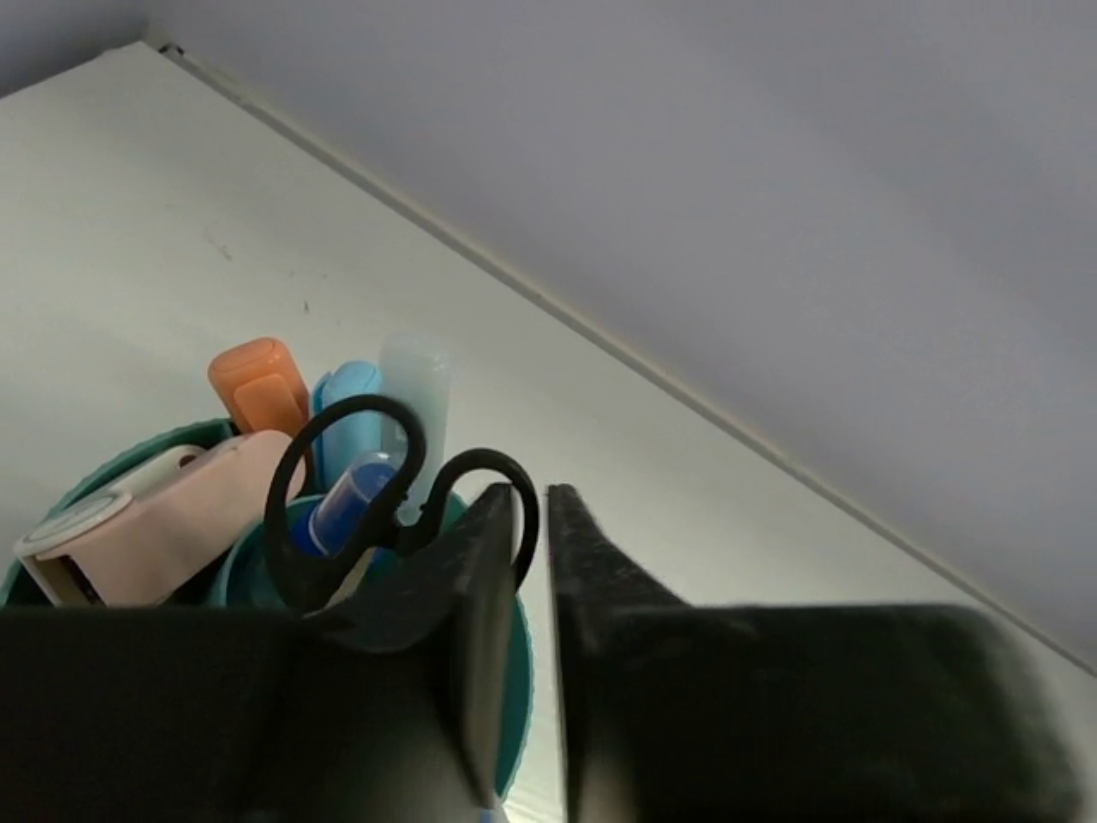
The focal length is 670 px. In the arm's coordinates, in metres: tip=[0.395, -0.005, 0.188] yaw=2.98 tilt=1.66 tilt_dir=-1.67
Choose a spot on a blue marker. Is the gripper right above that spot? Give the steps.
Blue marker: pixel (355, 381)
Going straight down, the gripper lands at: (282, 735)
Error right in the picture: about -0.036 m, ignoring height (the point only appears right of the landing spot because of the viewpoint)
Error up in the picture: about 0.053 m
Picture right, in the arm's axes = (cos(yaw), sin(yaw)) = (cos(2.98), sin(2.98)) = (-0.987, 0.161)
Picture up, in the arm's axes = (-sin(yaw), cos(yaw)) = (-0.161, -0.987)
Move = error right * picture right + error up * picture up = -0.036 * (-0.987, 0.161) + 0.053 * (-0.161, -0.987) = (0.027, -0.058) m
Goal = tip + move = (0.395, -0.005) + (0.027, -0.058) = (0.422, -0.063) m
Length of the move = sqrt(0.027^2 + (-0.058)^2) = 0.064 m
Lined up (within 0.02 m)? 0.064 >= 0.02, so no
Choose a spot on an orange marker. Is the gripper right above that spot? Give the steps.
Orange marker: pixel (256, 383)
Going straight down, the gripper lands at: (282, 735)
Error right in the picture: about -0.060 m
Error up in the picture: about 0.051 m
Picture right, in the arm's axes = (cos(yaw), sin(yaw)) = (cos(2.98), sin(2.98)) = (-0.987, 0.161)
Picture up, in the arm's axes = (-sin(yaw), cos(yaw)) = (-0.161, -0.987)
Move = error right * picture right + error up * picture up = -0.060 * (-0.987, 0.161) + 0.051 * (-0.161, -0.987) = (0.051, -0.060) m
Goal = tip + move = (0.395, -0.005) + (0.051, -0.060) = (0.446, -0.065) m
Length of the move = sqrt(0.051^2 + (-0.060)^2) = 0.079 m
Lined up (within 0.02 m)? 0.079 >= 0.02, so no
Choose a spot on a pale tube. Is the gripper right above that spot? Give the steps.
Pale tube: pixel (417, 379)
Going straight down, the gripper lands at: (282, 735)
Error right in the picture: about -0.019 m, ignoring height (the point only appears right of the landing spot because of the viewpoint)
Error up in the picture: about 0.061 m
Picture right, in the arm's axes = (cos(yaw), sin(yaw)) = (cos(2.98), sin(2.98)) = (-0.987, 0.161)
Picture up, in the arm's axes = (-sin(yaw), cos(yaw)) = (-0.161, -0.987)
Move = error right * picture right + error up * picture up = -0.019 * (-0.987, 0.161) + 0.061 * (-0.161, -0.987) = (0.009, -0.063) m
Goal = tip + move = (0.395, -0.005) + (0.009, -0.063) = (0.404, -0.068) m
Length of the move = sqrt(0.009^2 + (-0.063)^2) = 0.064 m
Lined up (within 0.02 m)? 0.064 >= 0.02, so no
